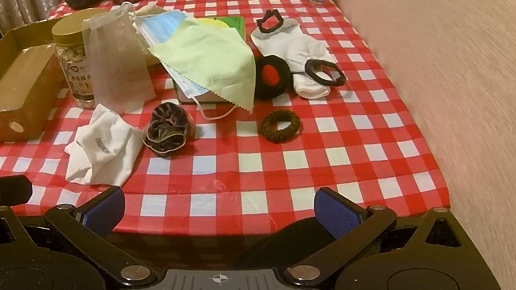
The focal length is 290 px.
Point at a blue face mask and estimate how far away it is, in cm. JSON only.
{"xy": [163, 26], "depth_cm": 40.3}
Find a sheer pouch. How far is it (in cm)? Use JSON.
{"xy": [117, 63], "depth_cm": 38.8}
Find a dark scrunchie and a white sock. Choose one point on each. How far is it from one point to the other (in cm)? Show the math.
Dark scrunchie: pixel (166, 131), depth: about 34.1 cm
White sock: pixel (104, 152), depth: about 32.4 cm
Gap across the image: about 7.9 cm
Depth gap = 34.1 - 32.4 = 1.7 cm
Straight-line distance = sqrt(gap across the image^2 + depth gap^2) = sqrt(7.9^2 + 1.7^2) = 8.1 cm
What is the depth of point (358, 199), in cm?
29.0
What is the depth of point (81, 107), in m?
0.438
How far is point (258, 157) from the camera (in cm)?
34.5
